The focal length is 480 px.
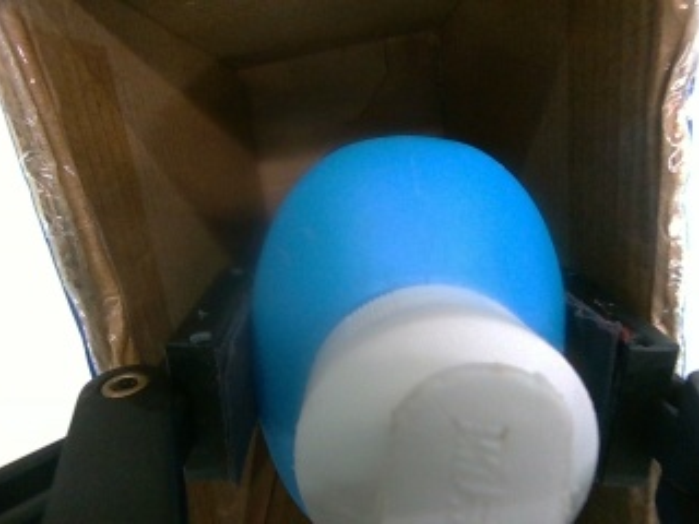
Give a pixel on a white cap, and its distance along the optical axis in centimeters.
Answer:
(451,435), 5.3 centimeters

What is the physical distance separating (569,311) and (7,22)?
9.8 cm

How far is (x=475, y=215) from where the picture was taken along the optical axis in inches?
3.04

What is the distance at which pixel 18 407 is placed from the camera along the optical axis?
28.5 centimetres

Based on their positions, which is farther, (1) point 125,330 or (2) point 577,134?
(2) point 577,134

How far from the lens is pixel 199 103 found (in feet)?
0.496

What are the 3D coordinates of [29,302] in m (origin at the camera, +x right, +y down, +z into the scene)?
(-0.182, 0.023, 0.269)

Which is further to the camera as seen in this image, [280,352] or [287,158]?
[287,158]

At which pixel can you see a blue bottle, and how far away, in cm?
(403,252), 7.3 cm

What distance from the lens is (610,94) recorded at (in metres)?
0.083

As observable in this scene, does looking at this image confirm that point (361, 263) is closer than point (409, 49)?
Yes

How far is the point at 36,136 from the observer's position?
71 mm

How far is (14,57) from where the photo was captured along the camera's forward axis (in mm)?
68

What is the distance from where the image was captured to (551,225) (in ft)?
0.381

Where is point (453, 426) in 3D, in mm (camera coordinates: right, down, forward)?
(12, 19, 53)

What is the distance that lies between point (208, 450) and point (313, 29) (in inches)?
5.87

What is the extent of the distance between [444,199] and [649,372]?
3.9 centimetres

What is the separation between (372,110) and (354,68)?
20 millimetres

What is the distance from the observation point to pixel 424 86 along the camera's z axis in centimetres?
21.9
